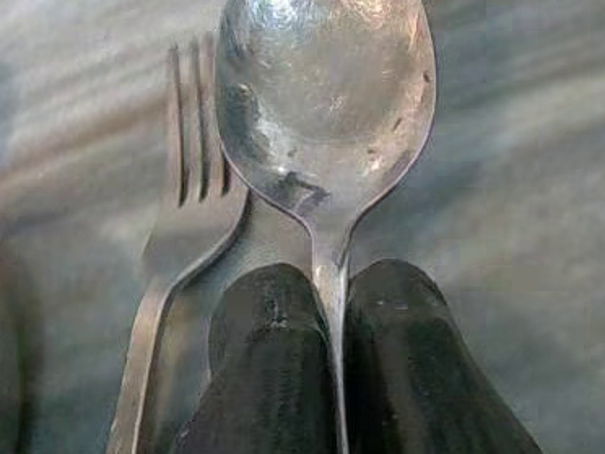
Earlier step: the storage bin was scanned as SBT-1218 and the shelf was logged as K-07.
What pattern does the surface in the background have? It has blurry, slanting streaks in grey and brownish tones.
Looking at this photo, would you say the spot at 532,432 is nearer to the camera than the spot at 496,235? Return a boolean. True
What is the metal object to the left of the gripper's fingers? A fork
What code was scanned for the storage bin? SBT-1218
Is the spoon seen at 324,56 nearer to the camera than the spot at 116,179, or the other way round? The spoon seen at 324,56.
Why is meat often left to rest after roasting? Resting lets the juices settle back into the meat so that fewer run out when it is cut.
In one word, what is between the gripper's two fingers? Spoon
